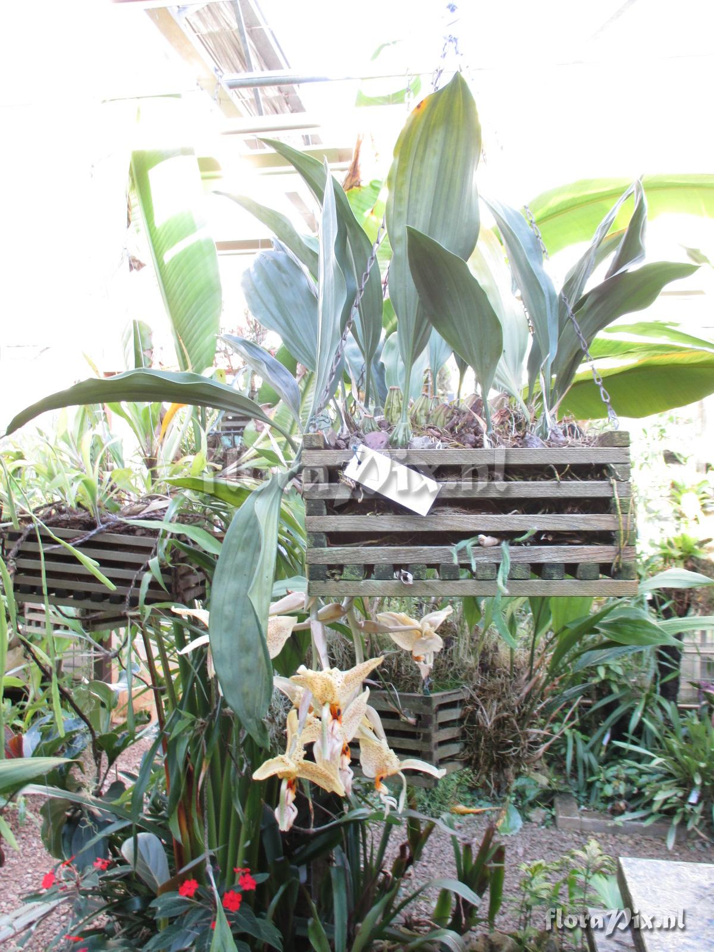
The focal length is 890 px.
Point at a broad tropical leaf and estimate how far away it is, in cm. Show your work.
Location: (432, 198)
Edges: (407, 372), (455, 75)
Size in the image = sqrt((455 - 407)^2 + (372 - 75)^2) = 301 px
Real size: about 28.5 cm
Depth = focal length * real size / size in the image = 890 * 28.5 / 301 = 84.3 cm
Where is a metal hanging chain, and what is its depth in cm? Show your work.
Location: (577, 328)
Edges: (526, 204), (619, 428)
Size in the image = sqrt((619 - 526)^2 + (428 - 204)^2) = 243 px
Real size: about 24.1 cm
Depth = focal length * real size / size in the image = 890 * 24.1 / 243 = 88.3 cm
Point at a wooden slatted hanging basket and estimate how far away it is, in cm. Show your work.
Location: (469, 509)
Edges: (309, 529), (631, 515)
Size in the image = sqrt((631 - 309)^2 + (529 - 515)^2) = 322 px
Real size: about 30.0 cm
Depth = focal length * real size / size in the image = 890 * 30.0 / 322 = 82.9 cm
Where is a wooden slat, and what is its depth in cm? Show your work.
Location: (476, 588)
Edges: (307, 588), (636, 588)
Size in the image = 636 - 307 = 329 px
Real size: about 30.3 cm
Depth = focal length * real size / size in the image = 890 * 30.3 / 329 = 82.0 cm
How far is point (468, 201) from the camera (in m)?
0.85
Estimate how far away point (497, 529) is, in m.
0.81
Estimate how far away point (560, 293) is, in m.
0.91
